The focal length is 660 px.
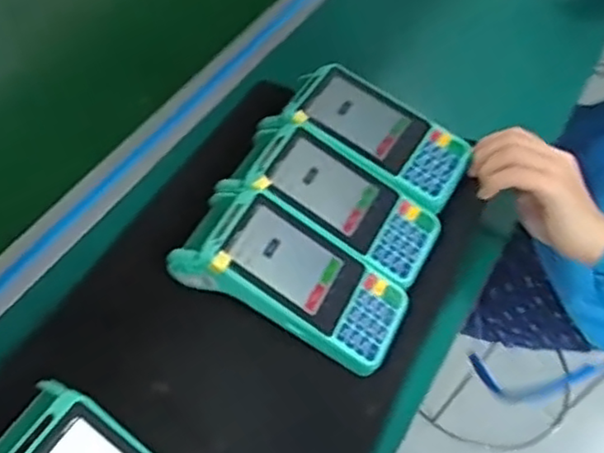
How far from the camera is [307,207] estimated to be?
1.679ft

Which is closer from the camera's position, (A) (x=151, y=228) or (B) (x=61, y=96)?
(A) (x=151, y=228)

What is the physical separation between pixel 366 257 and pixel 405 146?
10.4cm

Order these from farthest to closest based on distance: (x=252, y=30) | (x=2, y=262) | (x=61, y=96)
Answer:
(x=61, y=96), (x=252, y=30), (x=2, y=262)

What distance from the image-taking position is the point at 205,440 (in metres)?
0.442

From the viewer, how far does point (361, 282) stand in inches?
19.47

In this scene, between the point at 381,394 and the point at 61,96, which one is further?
the point at 61,96

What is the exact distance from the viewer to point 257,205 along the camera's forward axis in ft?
1.613

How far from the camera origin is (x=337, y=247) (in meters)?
0.501

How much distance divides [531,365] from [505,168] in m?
0.460

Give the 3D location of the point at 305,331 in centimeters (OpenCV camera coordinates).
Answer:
(0.2, 7.4, 47.1)

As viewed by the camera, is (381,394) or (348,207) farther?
(348,207)

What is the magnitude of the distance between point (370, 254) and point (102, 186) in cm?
24.3

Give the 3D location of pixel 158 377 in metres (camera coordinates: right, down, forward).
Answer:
(-0.100, 0.105, 0.451)

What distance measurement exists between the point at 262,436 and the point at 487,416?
83.3cm

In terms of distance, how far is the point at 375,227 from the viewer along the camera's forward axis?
1.728 ft

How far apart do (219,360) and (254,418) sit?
47 millimetres

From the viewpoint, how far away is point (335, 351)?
0.469 metres

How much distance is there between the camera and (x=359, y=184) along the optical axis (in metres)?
0.537

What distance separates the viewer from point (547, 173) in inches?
20.10

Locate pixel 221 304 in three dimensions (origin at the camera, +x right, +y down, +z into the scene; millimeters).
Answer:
(-59, 58, 483)

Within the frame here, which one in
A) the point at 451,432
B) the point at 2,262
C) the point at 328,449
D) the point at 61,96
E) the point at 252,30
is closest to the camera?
the point at 328,449

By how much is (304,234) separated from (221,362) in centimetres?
11.3
